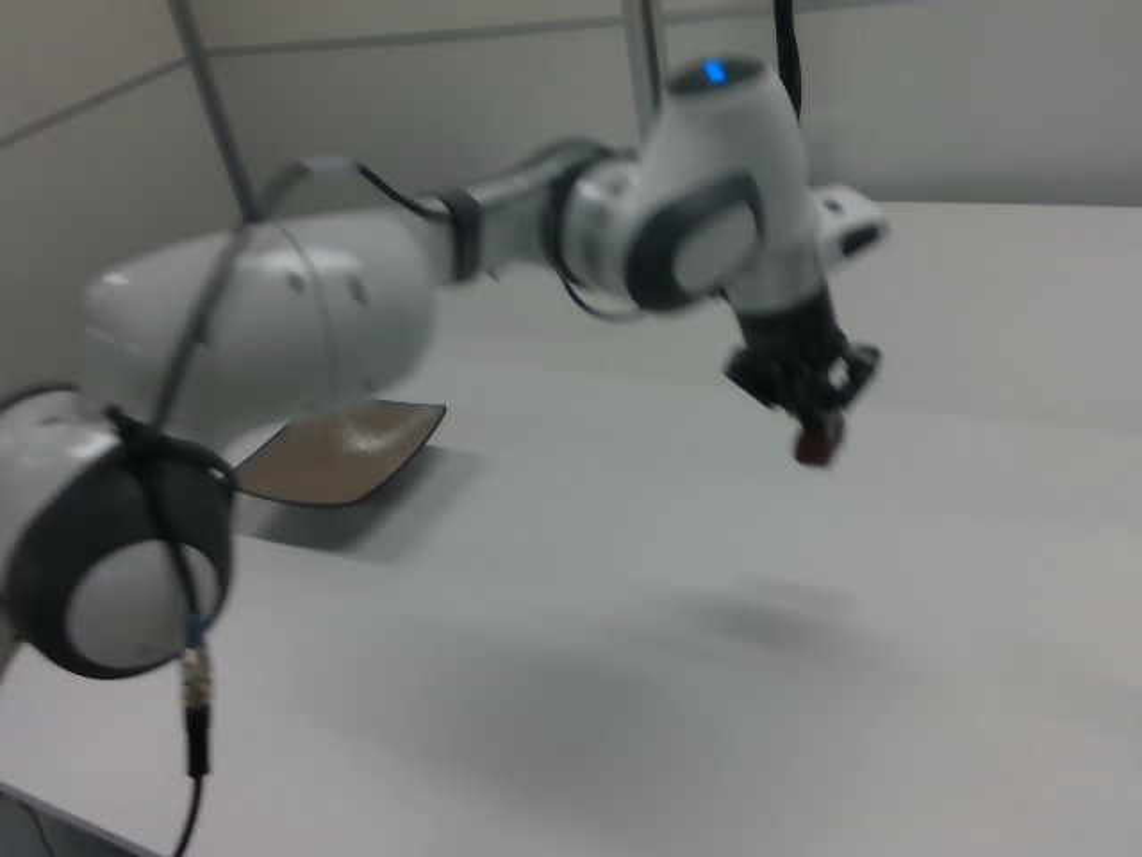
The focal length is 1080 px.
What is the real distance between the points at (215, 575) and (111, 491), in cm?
6.3
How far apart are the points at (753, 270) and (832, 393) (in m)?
0.176
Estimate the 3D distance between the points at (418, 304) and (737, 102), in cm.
25.5
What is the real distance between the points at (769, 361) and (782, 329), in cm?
6.9
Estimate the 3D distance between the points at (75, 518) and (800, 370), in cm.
56.0
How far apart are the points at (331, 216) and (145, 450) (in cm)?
17.0
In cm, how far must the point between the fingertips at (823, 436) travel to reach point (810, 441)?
1.4
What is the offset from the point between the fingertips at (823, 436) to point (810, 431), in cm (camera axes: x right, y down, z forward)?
-1.4, -0.5, -1.4
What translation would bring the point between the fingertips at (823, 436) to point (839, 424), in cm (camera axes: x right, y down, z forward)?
0.9, -1.1, -1.9
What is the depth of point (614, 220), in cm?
69.8
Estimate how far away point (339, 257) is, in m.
0.573
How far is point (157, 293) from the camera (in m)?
0.534
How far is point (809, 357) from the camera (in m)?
0.862
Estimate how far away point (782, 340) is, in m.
0.825
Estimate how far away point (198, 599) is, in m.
0.518
